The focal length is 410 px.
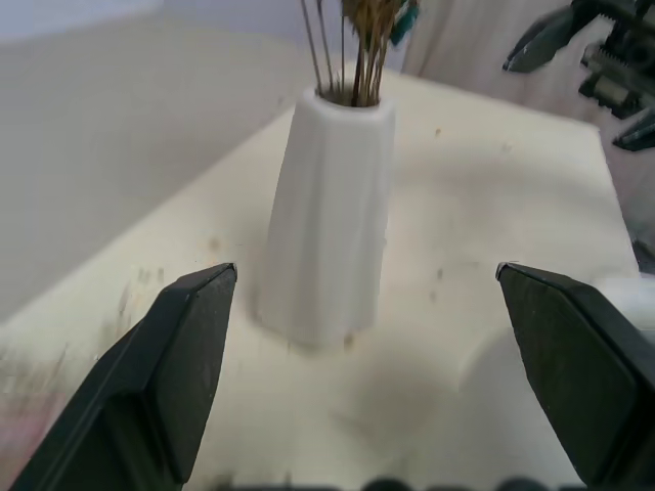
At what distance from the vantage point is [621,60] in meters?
0.218

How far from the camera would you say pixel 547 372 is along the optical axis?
0.268 feet

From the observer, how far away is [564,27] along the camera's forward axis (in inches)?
8.99

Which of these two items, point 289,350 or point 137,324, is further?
point 289,350

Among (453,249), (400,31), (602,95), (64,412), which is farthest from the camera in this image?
(453,249)

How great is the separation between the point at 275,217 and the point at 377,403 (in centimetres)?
12.1

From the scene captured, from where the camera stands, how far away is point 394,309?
0.284m

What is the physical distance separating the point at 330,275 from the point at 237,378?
8.1 cm

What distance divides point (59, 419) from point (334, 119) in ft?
0.475

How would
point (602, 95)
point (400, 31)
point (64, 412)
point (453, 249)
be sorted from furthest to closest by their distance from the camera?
point (453, 249) > point (602, 95) > point (400, 31) > point (64, 412)

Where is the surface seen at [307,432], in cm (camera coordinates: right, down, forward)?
(-1.1, 9.9, 21.3)

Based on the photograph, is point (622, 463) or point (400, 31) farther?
point (400, 31)

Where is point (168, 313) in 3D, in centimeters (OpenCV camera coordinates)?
(-2.8, 1.2, 7.1)

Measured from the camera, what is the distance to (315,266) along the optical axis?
0.691ft

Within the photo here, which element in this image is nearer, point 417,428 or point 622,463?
point 622,463

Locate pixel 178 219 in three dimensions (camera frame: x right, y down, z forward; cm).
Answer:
(-12.0, -2.3, 32.3)

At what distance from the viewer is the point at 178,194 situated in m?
0.346

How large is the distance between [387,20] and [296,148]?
0.213 feet

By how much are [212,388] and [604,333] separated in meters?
0.073

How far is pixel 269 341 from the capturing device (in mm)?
250

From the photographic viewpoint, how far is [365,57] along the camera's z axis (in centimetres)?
17.5

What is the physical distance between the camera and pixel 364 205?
20.2 cm

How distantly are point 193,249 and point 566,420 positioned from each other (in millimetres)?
270
